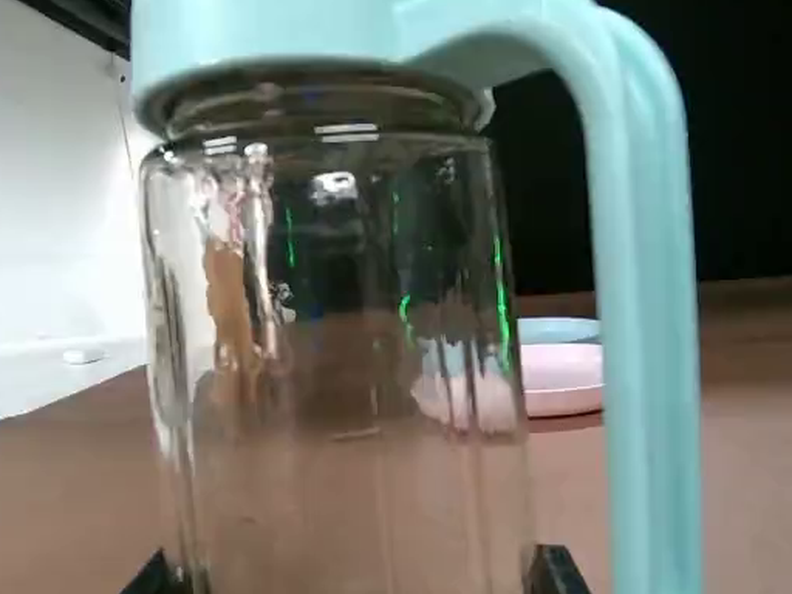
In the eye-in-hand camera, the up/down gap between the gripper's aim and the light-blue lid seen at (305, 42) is 4 in up.
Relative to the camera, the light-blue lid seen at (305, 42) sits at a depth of 4 in.
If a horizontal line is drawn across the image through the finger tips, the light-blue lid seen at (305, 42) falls above it.
